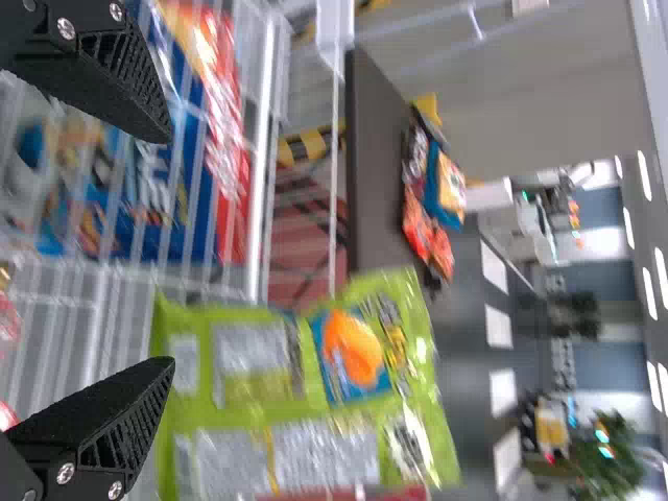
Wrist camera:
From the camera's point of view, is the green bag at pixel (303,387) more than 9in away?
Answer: yes
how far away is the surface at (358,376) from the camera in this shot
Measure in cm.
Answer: 29.6cm
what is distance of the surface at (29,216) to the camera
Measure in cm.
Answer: 39.7cm
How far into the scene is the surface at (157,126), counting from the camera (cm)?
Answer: 13.9cm
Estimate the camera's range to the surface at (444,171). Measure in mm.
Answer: 1377mm
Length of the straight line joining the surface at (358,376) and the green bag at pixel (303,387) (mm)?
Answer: 40mm
